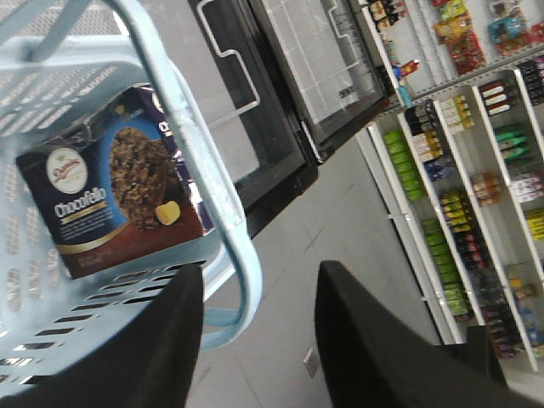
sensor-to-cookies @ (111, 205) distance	33.9 cm
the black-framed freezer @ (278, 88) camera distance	87.8 cm
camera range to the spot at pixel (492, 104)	329.3 cm
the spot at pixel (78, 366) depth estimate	7.0 cm
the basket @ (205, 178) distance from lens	17.6 cm
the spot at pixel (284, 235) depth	229.4 cm
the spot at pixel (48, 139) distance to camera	35.1 cm
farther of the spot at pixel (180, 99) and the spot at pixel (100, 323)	the spot at pixel (100, 323)
